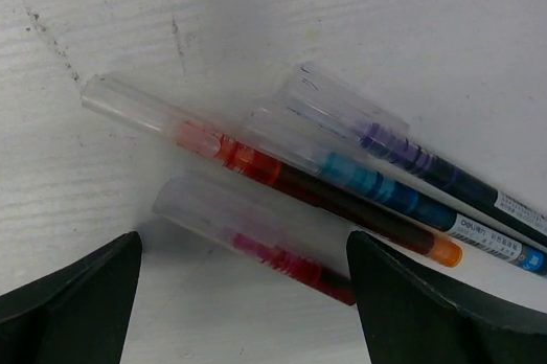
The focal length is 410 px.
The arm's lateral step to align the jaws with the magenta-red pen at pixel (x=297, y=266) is 2.0cm right.
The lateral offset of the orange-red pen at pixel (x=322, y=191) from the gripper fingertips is 2.7cm right.
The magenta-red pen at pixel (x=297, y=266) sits 15.3cm from the camera.
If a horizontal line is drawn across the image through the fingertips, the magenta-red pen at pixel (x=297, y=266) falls below it.
